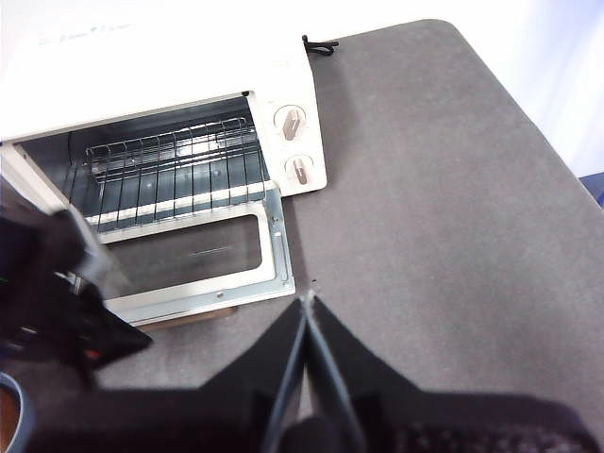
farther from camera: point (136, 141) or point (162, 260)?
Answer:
point (136, 141)
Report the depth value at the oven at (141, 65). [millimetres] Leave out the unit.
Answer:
486
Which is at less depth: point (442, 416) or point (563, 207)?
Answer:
point (442, 416)
